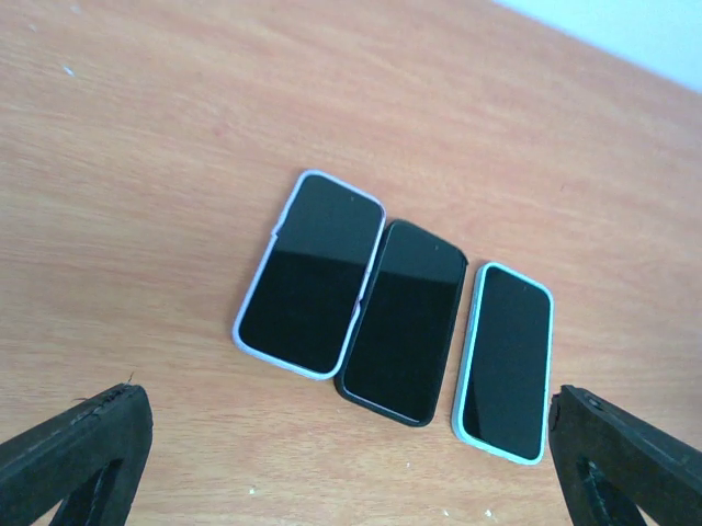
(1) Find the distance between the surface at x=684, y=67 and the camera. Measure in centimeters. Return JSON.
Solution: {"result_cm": 65.5}
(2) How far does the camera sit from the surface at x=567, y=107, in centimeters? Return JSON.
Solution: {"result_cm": 52.8}
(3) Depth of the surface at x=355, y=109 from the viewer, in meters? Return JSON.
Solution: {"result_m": 0.396}
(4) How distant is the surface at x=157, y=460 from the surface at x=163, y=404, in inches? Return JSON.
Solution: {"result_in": 1.2}
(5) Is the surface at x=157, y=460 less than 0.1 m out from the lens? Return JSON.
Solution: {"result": false}
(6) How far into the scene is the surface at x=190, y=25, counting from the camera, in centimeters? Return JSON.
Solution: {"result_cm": 36.4}
